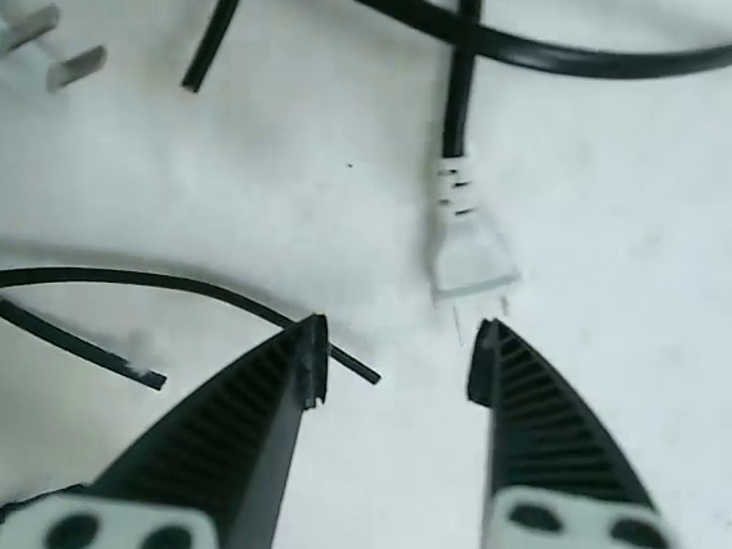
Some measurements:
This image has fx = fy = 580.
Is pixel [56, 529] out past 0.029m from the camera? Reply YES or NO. YES
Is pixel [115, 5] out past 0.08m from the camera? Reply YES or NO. YES
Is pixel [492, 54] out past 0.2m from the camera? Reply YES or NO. NO
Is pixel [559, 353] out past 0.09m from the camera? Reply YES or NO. YES
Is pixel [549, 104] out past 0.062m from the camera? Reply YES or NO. YES
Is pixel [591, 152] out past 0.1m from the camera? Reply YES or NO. YES
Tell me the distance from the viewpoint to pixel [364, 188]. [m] 0.144m
